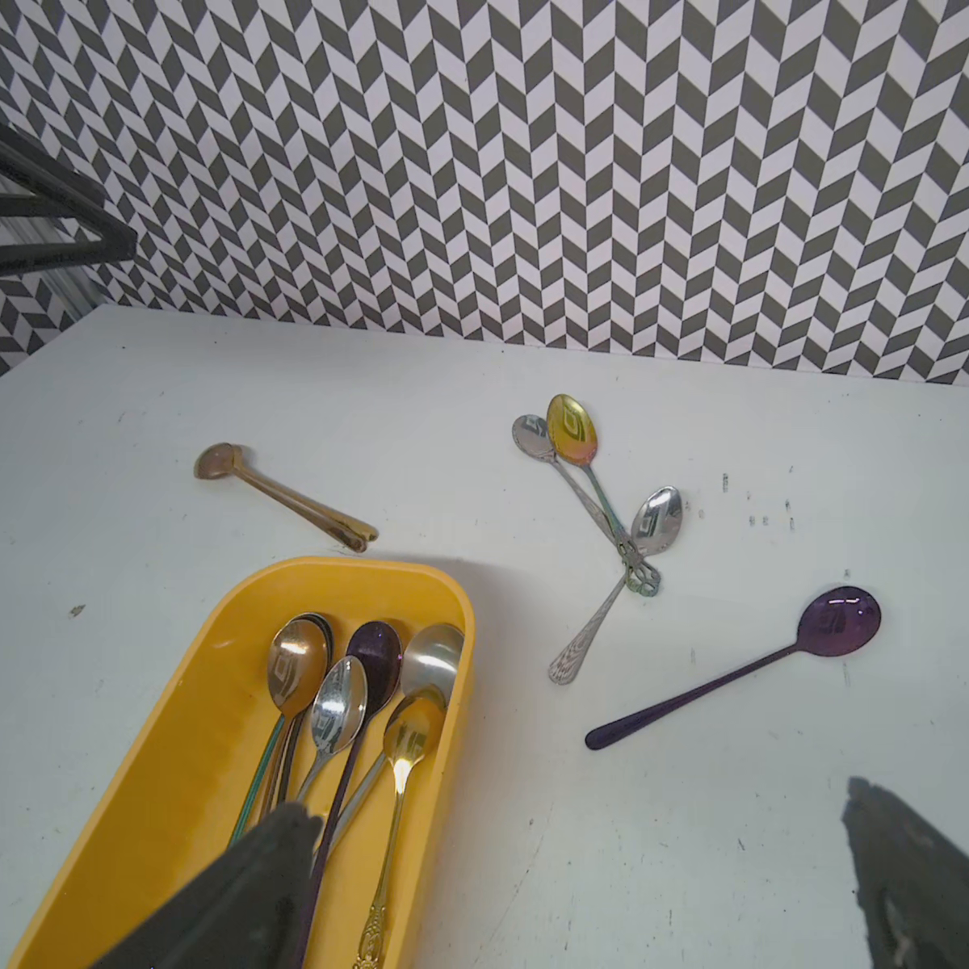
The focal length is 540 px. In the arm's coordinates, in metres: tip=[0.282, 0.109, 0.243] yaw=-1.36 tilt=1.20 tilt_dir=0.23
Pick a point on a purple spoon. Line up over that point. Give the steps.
Purple spoon: at (731, 673)
Going straight down, the gripper lands at: (563, 955)
Gap right in the image ~ 0.113 m
Gap up in the image ~ 0.137 m
Image right, in the arm's axes = (cos(yaw), sin(yaw)) = (cos(-1.36), sin(-1.36)) = (0.209, -0.978)
Image up, in the arm's axes = (-sin(yaw), cos(yaw)) = (0.978, 0.209)
Move = gap right * image right + gap up * image up = 0.113 * (0.209, -0.978) + 0.137 * (0.978, 0.209) = (0.158, -0.082) m
New position = tip + move = (0.282, 0.109) + (0.158, -0.082) = (0.440, 0.027) m
Length of the move = sqrt(0.158**2 + (-0.082)**2) = 0.178 m
Lined up already (within 0.02 m)? 0.178 >= 0.02, so no
